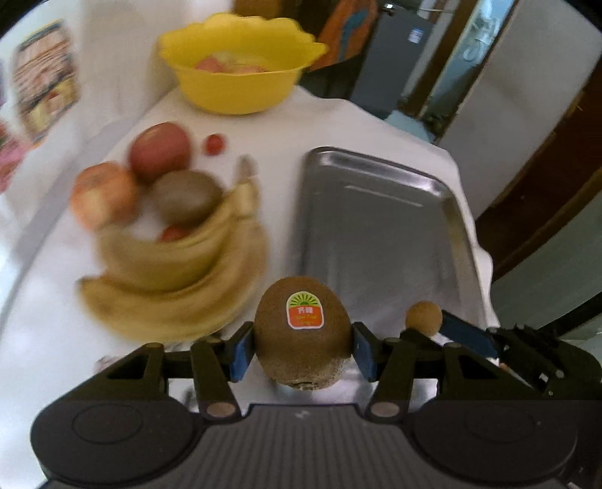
Query: Check which of the metal tray seen at 380,233 and the surface at 329,313 is farther from the camera.
Result: the metal tray seen at 380,233
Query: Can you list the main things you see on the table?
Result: Bananas, kiwis, other round fruit, yellow bowl, metal tray
Query: The small red fruit seen at 215,144 from the surface at 134,107, distance?
Result: 15.1 cm
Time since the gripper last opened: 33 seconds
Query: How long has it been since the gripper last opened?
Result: It has been 33 seconds since the gripper last opened.
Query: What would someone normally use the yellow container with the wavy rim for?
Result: Holding fruit or other food
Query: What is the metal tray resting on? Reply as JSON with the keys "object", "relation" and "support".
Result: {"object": "metal tray", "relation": "on", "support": "table with a white cloth"}
Query: From this vantage point, how far off is the small red fruit seen at 215,144?
Result: 27.7 cm
